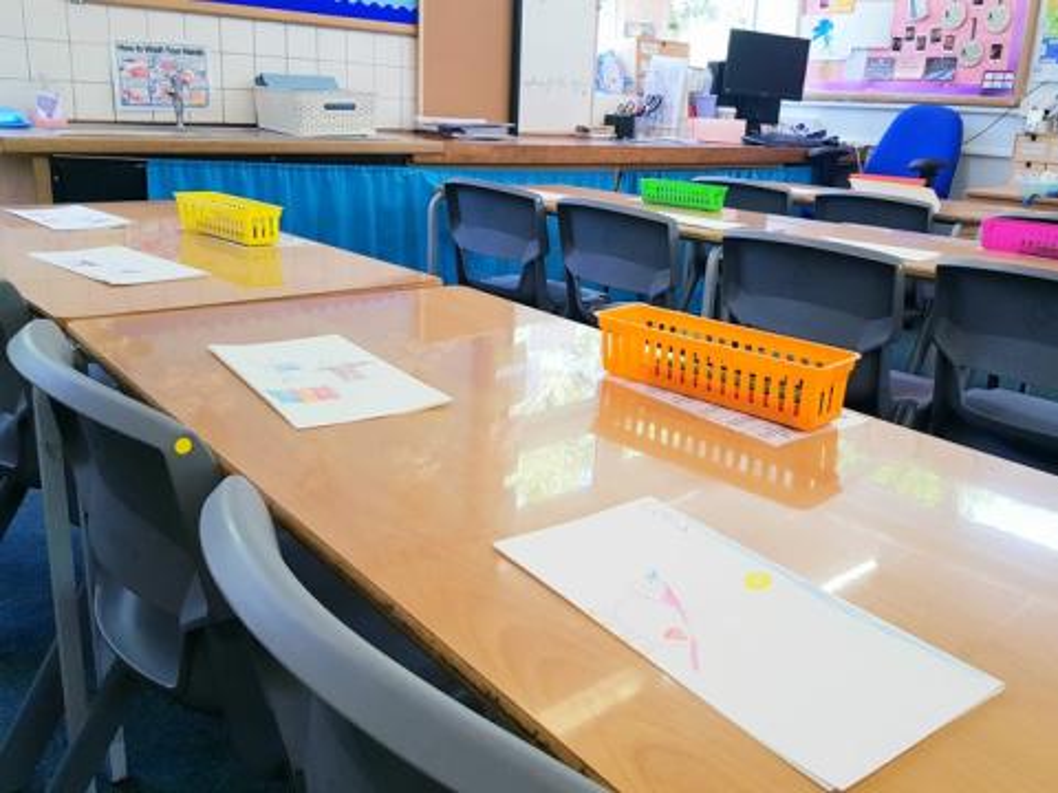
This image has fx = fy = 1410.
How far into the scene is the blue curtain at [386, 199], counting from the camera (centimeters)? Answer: 421.1 cm.
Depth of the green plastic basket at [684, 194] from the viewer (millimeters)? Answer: 3792 mm.
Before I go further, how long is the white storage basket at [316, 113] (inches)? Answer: 13.7 in.
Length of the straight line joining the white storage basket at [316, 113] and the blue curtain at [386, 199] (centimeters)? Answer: 32.1 cm.
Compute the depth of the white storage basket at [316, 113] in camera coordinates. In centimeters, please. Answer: 409.9 cm.
